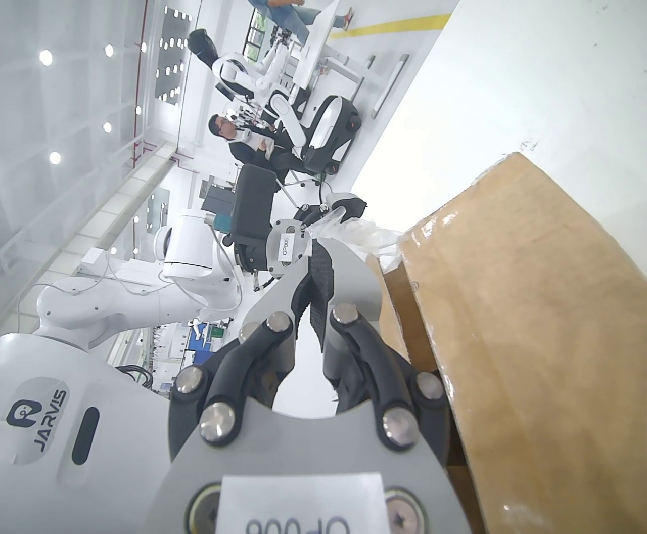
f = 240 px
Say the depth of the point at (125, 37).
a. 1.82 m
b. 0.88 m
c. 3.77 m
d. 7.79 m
c
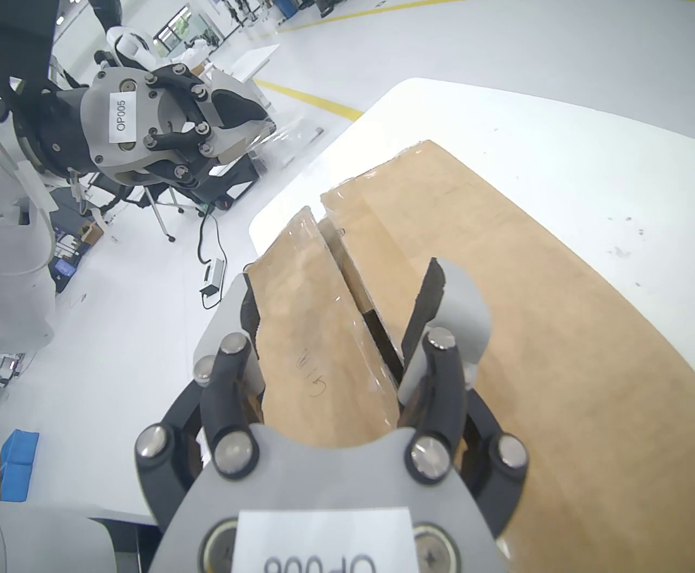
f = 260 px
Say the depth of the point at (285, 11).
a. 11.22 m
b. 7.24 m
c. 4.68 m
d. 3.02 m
c
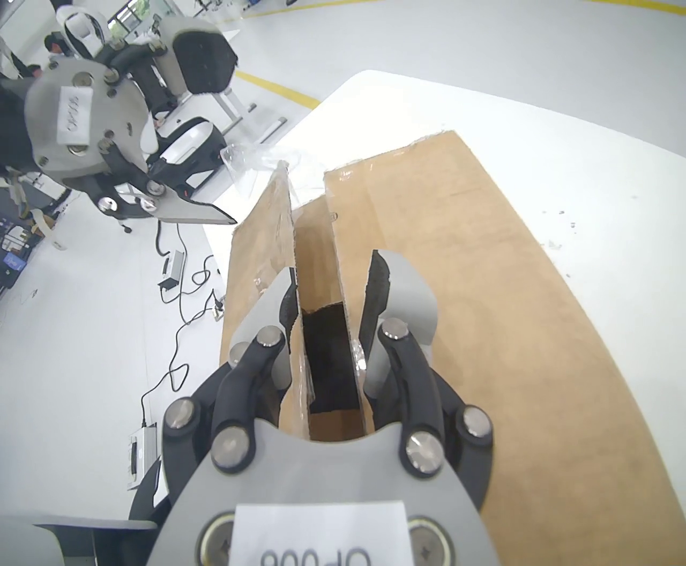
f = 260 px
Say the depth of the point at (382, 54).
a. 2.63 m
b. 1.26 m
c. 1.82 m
c
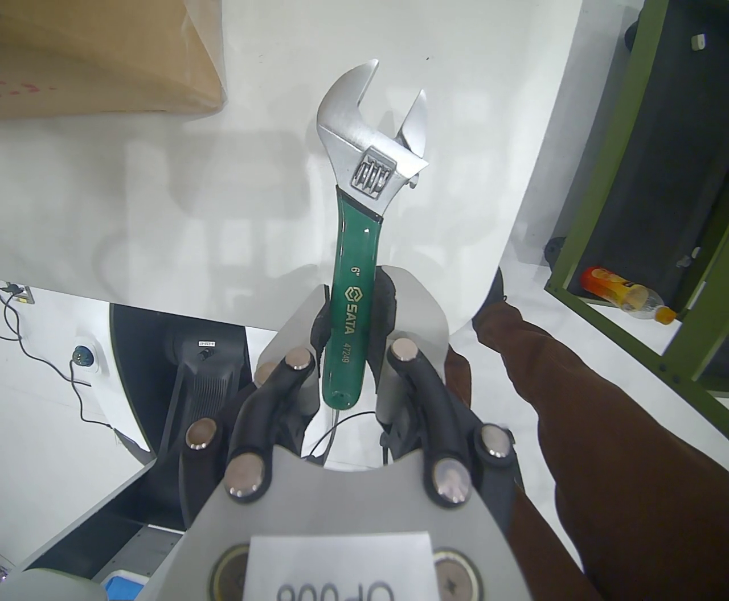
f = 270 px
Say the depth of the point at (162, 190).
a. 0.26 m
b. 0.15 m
b
